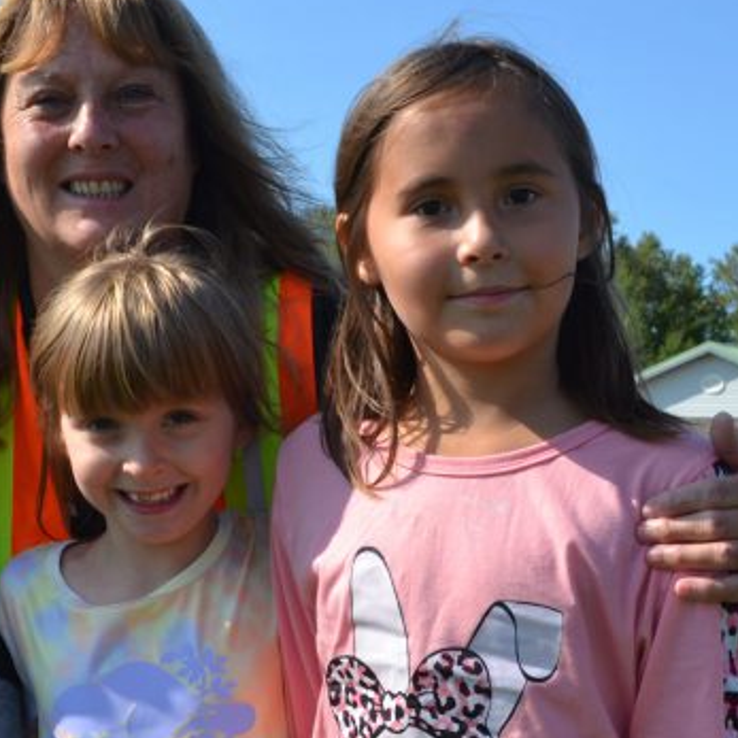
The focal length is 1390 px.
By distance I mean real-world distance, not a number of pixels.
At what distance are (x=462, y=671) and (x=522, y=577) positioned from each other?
0.49 ft

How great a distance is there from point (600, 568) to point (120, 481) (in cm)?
75

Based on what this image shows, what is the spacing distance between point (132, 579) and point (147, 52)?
1044 mm

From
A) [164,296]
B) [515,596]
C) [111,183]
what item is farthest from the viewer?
[111,183]

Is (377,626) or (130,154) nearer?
(377,626)

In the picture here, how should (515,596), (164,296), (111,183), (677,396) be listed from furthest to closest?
(677,396) → (111,183) → (164,296) → (515,596)

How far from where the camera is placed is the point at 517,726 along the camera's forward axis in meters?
1.82

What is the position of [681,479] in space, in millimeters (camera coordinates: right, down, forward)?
(410, 146, 1860)

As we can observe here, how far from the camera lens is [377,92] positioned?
2.15 metres

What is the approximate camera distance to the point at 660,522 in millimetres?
1787

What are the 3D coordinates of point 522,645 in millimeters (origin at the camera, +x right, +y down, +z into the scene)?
(200, 362, 1826)

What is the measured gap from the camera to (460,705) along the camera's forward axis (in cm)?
186

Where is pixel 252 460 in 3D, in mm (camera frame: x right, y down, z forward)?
(-201, 157, 2387)

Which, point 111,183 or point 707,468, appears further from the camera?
point 111,183

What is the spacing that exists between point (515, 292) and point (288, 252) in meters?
0.86

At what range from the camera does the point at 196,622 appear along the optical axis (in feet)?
6.86

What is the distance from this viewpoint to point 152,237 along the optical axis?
2.43 meters

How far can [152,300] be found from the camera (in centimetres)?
216

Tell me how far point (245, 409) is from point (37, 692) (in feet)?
1.83

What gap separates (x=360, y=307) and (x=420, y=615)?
23.4 inches

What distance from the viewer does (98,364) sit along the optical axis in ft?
6.93

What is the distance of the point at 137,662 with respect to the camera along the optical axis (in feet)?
6.74

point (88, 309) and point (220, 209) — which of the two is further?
point (220, 209)
